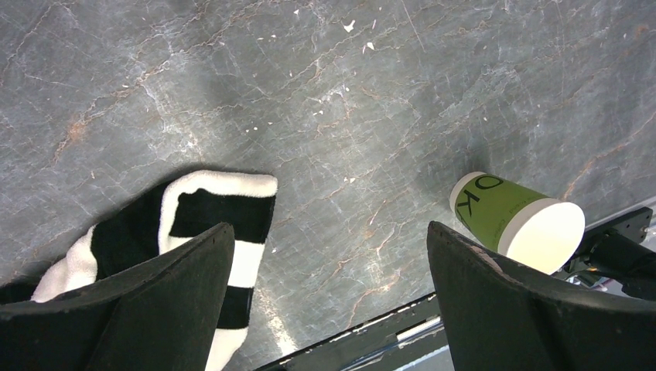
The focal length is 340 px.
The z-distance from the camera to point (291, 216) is 342 mm.
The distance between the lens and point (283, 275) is 370 mm.
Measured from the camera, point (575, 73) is 376 mm away.
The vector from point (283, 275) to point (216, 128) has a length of 177 mm.
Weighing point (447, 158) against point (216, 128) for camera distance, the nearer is point (216, 128).
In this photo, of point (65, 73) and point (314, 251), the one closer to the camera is point (65, 73).
